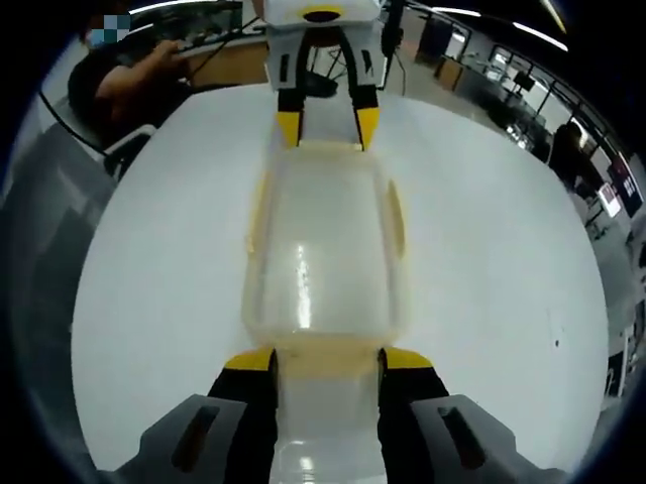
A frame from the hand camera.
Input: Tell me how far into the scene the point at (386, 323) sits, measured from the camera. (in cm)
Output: 13.4
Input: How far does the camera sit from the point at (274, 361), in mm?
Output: 88
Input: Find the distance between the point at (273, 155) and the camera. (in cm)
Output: 21.0
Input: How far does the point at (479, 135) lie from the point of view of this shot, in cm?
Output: 33.4
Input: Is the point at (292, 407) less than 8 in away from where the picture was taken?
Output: yes
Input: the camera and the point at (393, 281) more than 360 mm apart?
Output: no
